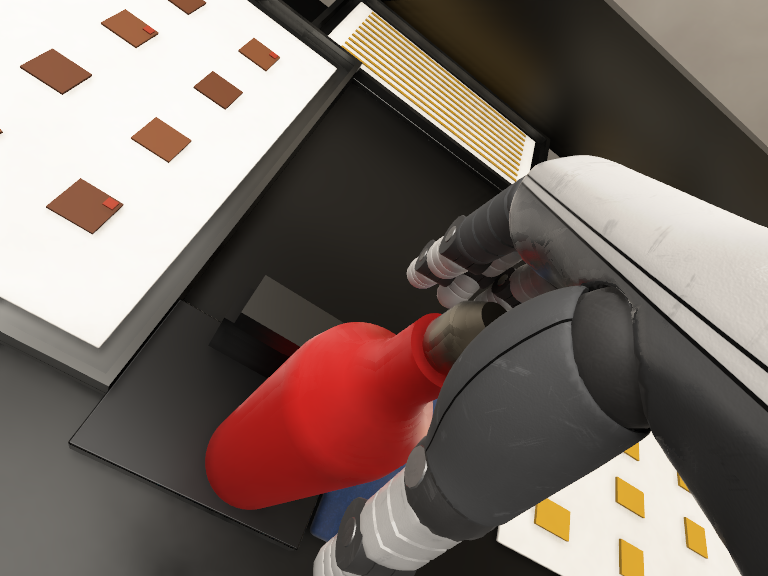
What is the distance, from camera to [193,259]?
20.14 inches

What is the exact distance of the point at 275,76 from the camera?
70.3 cm

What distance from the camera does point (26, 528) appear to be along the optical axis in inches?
14.08

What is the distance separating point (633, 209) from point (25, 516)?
1.543 feet

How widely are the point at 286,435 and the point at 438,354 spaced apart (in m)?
0.110

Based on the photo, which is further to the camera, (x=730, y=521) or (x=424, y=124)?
(x=424, y=124)

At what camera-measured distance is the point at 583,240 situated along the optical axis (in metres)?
0.113

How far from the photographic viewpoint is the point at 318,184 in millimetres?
672

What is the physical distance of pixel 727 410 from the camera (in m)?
0.069

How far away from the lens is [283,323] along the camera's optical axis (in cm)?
40.6

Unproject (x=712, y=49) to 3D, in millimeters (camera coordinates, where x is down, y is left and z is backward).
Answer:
(-766, -1055, -1463)

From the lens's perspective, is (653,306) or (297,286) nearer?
(653,306)

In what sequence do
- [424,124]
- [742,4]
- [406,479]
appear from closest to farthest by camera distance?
[406,479] → [424,124] → [742,4]

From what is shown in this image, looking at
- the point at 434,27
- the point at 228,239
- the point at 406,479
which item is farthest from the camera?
the point at 434,27

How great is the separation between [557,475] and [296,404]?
159 mm

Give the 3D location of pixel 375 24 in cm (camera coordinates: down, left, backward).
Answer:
(-53.3, 1.7, -92.1)

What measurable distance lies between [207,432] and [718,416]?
434 millimetres

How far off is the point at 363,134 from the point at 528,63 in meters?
0.450

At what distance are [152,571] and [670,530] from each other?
0.731 metres

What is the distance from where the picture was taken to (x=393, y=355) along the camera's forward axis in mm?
208

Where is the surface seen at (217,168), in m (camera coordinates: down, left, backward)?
(-0.151, 0.210, -0.575)

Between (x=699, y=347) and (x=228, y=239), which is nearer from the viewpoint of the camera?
(x=699, y=347)

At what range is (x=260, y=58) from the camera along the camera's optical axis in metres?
0.700
